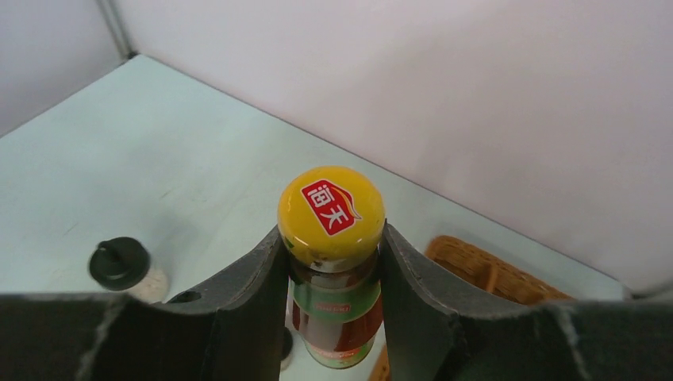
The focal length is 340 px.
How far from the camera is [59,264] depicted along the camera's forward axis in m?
0.496

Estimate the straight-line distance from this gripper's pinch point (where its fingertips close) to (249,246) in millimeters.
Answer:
436

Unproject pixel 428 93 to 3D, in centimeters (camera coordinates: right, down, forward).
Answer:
(13.9, -15.2, 53.3)

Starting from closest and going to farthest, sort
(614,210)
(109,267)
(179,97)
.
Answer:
(109,267) < (614,210) < (179,97)

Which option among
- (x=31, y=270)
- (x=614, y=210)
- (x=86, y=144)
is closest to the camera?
(x=31, y=270)

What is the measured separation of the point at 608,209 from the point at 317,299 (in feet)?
1.953

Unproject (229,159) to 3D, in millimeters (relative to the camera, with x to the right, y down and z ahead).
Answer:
(-207, -58, 646)

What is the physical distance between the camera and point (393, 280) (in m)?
0.085

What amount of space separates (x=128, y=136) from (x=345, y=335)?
673 millimetres

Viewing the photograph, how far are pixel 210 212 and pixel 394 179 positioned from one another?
344 millimetres

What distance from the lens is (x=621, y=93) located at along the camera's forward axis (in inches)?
16.20

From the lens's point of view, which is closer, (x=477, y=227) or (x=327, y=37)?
(x=327, y=37)

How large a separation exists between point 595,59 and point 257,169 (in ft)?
1.740

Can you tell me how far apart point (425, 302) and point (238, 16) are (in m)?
0.647

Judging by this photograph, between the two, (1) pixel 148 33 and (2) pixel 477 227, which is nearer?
(2) pixel 477 227

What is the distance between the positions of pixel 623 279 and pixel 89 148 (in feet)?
3.282

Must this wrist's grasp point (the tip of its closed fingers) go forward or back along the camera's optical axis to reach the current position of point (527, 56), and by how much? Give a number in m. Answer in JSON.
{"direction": "forward", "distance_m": 0.282}

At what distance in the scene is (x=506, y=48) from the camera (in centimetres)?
43.6

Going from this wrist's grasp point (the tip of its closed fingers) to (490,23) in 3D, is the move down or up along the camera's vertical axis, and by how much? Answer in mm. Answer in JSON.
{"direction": "up", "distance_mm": 226}

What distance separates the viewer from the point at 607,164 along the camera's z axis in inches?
18.92

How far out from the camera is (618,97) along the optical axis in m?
0.415

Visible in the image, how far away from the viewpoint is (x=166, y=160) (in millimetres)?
626

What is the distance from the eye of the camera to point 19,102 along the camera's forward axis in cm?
66.4

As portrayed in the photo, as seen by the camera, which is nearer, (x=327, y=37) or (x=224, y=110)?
(x=327, y=37)

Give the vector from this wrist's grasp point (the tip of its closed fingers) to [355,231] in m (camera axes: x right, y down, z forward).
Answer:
(0.007, -0.005, -0.047)

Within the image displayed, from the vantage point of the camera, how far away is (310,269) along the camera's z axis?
0.329 feet

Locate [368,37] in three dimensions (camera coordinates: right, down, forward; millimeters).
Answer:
(44, -229, 512)
